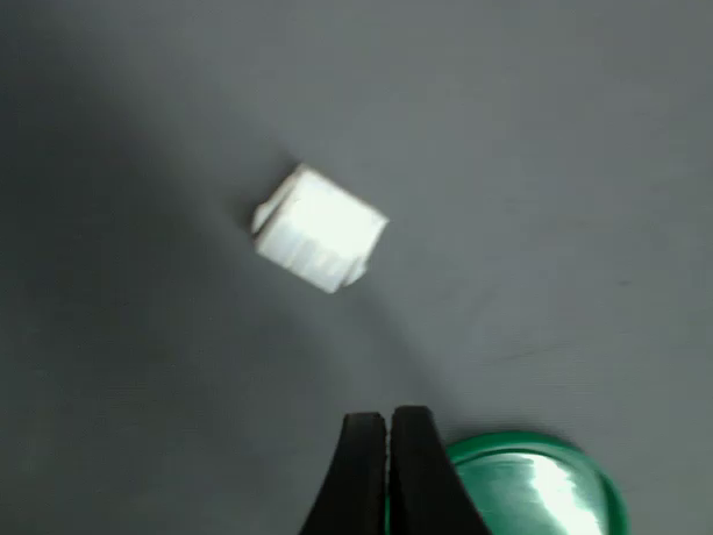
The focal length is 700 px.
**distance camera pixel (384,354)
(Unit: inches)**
about 7.8 in

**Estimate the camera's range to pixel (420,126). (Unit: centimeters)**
about 18.0 cm

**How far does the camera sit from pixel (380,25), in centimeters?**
about 17.1 cm

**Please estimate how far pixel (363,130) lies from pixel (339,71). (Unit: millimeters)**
about 16 mm

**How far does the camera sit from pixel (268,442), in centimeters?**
about 20.0 cm

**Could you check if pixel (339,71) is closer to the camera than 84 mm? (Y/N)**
N

